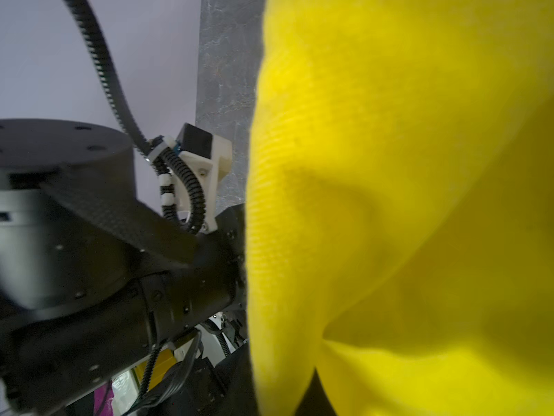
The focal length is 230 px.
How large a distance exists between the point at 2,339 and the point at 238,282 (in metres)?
0.105

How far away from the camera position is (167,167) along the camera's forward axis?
0.159 m

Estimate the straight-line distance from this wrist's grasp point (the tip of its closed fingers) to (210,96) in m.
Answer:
0.315

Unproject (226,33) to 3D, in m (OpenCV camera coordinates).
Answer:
(-0.062, -0.200, 0.282)

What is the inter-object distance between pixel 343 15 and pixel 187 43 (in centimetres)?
43.5

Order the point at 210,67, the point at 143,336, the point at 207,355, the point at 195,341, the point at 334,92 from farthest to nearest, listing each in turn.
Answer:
1. the point at 207,355
2. the point at 210,67
3. the point at 195,341
4. the point at 143,336
5. the point at 334,92

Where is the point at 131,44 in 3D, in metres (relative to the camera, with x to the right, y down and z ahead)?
(-0.215, -0.225, 0.335)

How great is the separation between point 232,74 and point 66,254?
26.6cm

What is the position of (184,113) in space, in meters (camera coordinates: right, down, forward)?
(-0.174, -0.166, 0.432)

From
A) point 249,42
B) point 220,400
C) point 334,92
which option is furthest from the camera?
point 249,42

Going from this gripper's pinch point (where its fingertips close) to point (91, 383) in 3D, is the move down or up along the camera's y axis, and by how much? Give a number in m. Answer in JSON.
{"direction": "down", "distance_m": 0.021}

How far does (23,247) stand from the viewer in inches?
2.87

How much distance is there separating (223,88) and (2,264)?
0.923 feet

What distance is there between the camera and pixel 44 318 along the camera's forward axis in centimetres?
8.5

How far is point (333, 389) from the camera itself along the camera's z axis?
0.242 feet

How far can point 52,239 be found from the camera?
3.01 inches

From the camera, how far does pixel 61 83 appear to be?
312mm

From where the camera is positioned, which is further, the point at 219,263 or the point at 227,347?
the point at 219,263

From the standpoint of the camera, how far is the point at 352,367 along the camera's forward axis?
125 millimetres

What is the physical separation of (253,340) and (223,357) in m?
0.018

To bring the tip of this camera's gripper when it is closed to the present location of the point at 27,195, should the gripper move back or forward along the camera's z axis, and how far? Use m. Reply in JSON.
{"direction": "back", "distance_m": 0.029}

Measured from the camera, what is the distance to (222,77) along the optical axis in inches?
11.80

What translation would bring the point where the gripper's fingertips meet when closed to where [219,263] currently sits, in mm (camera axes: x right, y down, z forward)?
(-36, -15, 54)

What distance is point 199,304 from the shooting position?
5.37 inches

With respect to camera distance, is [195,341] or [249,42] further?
[249,42]

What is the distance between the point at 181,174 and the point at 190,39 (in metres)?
0.338

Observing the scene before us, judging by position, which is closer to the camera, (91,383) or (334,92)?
(334,92)
